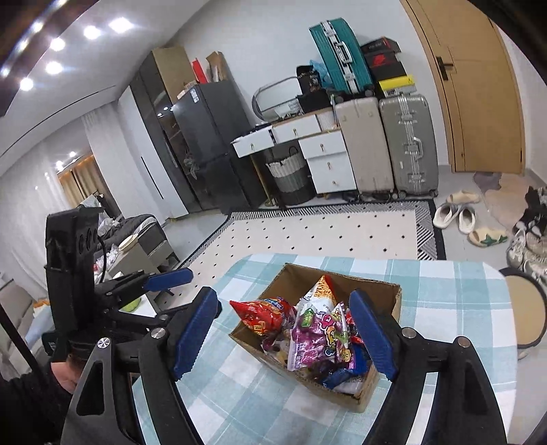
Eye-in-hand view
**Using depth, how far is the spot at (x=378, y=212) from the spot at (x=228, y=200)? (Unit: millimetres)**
Estimated: 1582 millimetres.

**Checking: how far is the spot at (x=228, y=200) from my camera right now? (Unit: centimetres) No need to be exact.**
The depth is 227 centimetres.

